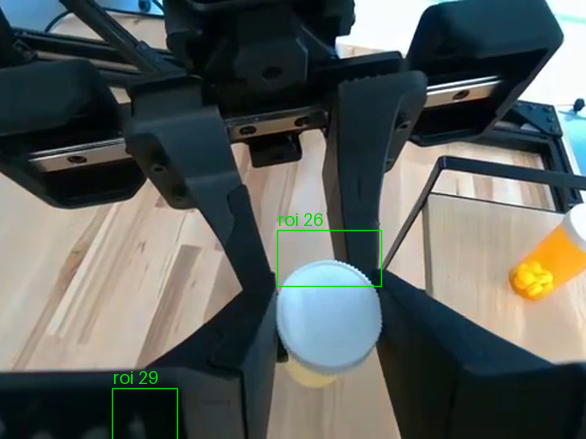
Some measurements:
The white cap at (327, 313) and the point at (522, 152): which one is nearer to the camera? the white cap at (327, 313)
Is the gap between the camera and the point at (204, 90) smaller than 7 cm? no
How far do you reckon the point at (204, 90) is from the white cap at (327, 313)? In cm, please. 7.8 cm
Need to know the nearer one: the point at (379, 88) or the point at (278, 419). the point at (379, 88)
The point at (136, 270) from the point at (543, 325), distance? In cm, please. 33.4 cm
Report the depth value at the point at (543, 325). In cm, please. 21.8 cm
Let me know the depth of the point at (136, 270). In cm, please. 38.1 cm
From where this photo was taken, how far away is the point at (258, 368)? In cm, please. 7.2 cm
